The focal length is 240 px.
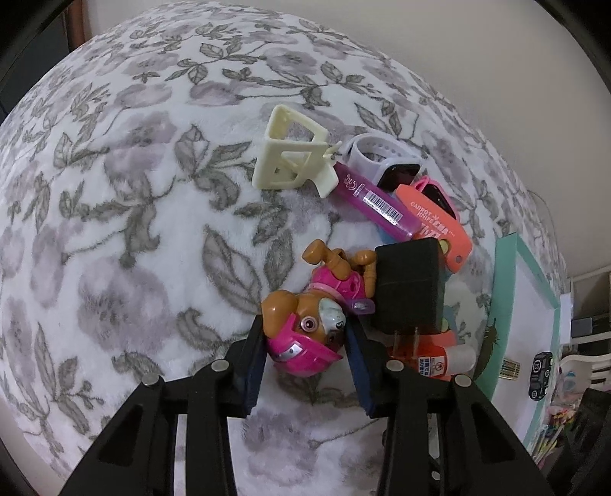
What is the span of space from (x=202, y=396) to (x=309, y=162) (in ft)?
0.407

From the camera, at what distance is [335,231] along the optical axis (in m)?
0.154

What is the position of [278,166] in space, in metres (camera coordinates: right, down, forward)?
(-0.015, -0.054, 0.124)

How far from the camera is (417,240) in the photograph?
12.1 centimetres

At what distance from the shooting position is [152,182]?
128mm

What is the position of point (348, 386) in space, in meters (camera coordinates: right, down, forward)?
(0.028, 0.079, 0.132)

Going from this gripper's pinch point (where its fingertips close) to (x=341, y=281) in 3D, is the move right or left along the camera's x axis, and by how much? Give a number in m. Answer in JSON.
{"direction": "right", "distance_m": 0.019}

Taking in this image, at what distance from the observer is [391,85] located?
0.757 feet

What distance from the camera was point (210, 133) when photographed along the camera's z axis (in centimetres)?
14.7

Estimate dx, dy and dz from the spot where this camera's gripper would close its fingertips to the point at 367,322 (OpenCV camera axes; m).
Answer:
(0.040, 0.003, 0.010)

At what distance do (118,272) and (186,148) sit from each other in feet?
0.320

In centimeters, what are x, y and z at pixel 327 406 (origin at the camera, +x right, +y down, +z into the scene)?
(1.4, 8.9, 12.6)

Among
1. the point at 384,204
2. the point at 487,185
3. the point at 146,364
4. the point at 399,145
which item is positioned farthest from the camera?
the point at 487,185

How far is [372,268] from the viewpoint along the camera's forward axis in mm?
127

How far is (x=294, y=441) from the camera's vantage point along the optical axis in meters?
0.114

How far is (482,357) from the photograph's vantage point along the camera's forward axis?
6.40 inches

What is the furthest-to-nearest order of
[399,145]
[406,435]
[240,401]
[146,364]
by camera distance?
1. [399,145]
2. [146,364]
3. [240,401]
4. [406,435]

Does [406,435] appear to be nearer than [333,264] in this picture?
Yes

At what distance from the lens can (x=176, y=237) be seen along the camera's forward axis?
125mm

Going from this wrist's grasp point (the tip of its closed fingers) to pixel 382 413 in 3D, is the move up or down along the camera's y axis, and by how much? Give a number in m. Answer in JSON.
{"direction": "down", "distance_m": 0.017}

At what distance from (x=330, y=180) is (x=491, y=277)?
0.208m

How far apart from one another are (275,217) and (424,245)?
0.091 metres

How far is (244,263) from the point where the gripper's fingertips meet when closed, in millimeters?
49

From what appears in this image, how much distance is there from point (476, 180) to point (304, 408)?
1.011 feet

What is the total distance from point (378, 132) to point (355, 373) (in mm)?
206

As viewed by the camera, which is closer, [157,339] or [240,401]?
[240,401]

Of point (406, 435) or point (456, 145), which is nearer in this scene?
point (406, 435)
